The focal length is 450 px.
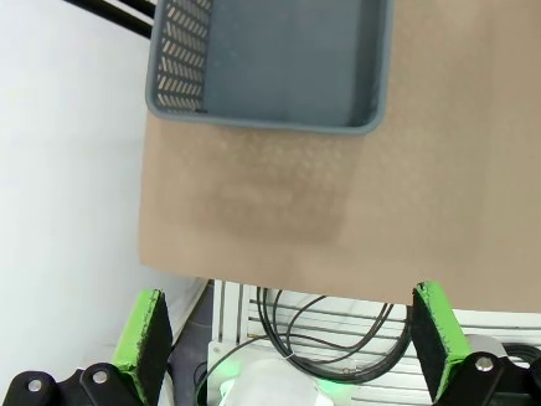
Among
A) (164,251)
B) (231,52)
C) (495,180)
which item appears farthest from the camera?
(164,251)

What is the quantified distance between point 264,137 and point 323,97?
82 millimetres

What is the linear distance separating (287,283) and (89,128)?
0.561m

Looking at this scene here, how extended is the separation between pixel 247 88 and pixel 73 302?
23.26 inches

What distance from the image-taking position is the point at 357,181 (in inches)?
19.80

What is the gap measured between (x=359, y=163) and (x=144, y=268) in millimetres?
782

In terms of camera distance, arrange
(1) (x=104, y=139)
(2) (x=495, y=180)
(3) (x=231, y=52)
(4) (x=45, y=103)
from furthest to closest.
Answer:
(1) (x=104, y=139) > (4) (x=45, y=103) > (3) (x=231, y=52) > (2) (x=495, y=180)

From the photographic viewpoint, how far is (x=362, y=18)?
0.475 metres

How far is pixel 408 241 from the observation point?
1.635 feet

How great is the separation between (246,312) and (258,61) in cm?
39.0

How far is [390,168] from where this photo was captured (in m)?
0.493

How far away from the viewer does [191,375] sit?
5.119ft

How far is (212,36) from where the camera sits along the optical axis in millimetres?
515

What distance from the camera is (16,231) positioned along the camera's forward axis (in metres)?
0.656

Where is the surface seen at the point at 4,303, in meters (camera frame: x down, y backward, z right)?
(0.172, -0.649, -0.446)

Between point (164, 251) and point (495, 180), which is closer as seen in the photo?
point (495, 180)

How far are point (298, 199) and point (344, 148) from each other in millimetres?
79

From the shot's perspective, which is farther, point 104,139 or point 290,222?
point 104,139

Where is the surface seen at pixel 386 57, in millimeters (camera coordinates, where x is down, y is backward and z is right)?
(-124, -362, 98)

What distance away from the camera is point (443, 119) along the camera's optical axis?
1.552 feet

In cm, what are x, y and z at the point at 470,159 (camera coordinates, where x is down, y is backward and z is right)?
(-4.7, -47.2, 22.6)

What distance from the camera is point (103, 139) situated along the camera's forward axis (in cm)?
90.2

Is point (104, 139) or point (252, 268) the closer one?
point (252, 268)
